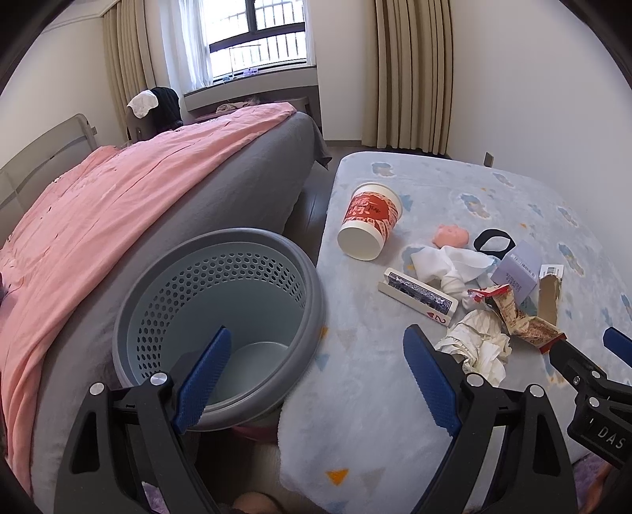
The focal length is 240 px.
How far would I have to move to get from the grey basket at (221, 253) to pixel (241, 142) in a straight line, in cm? 42.1
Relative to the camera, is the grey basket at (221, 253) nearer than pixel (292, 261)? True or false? false
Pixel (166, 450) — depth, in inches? 1.5
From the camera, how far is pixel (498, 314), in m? 0.176
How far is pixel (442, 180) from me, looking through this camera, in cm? 45.0
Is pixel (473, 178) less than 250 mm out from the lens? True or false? false
